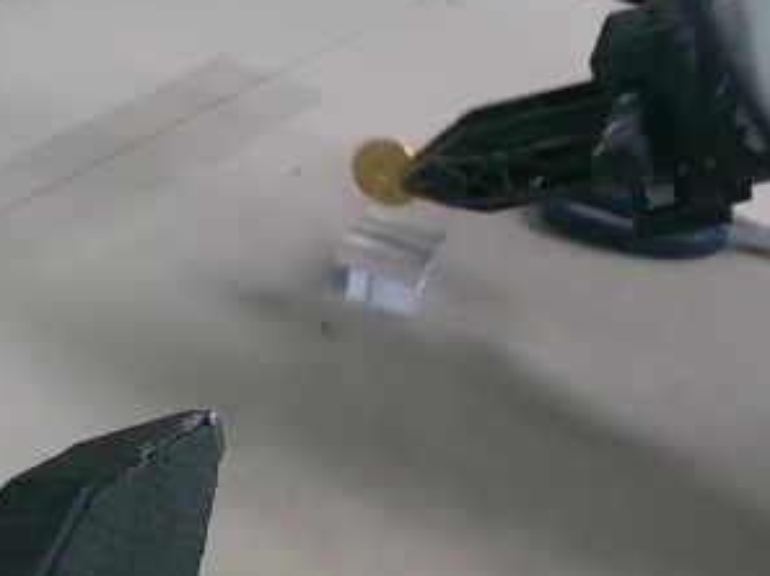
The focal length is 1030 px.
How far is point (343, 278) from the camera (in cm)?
31.4
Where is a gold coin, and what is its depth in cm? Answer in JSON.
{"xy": [379, 162], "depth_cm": 31.9}
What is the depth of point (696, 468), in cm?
28.3
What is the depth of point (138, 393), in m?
0.265
